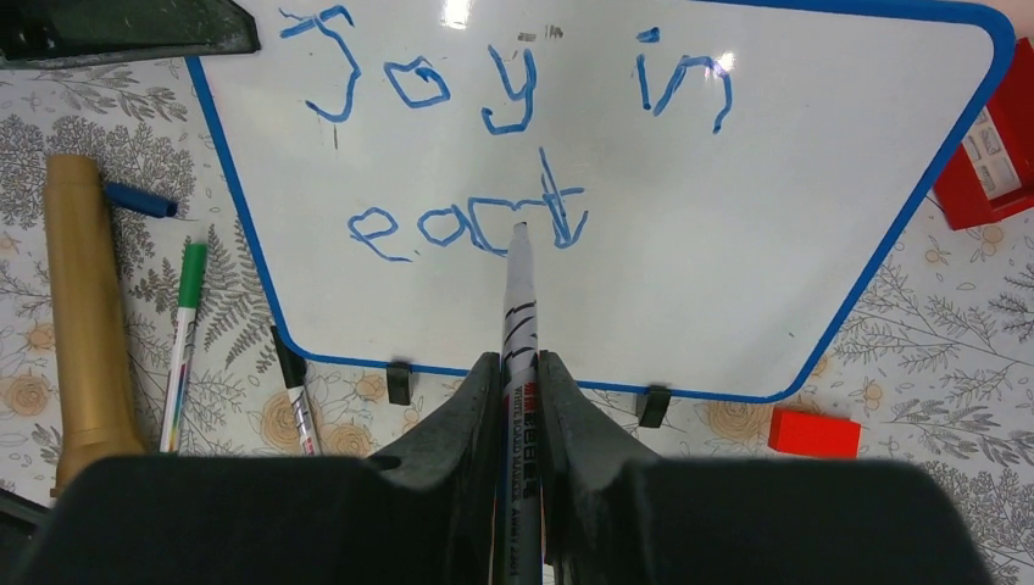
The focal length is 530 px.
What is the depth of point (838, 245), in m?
0.234
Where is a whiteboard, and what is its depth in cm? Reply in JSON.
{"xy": [712, 143], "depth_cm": 20.7}
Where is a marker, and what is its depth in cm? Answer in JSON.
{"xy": [192, 274], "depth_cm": 33.7}
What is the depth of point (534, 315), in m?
0.151
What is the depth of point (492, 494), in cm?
10.2
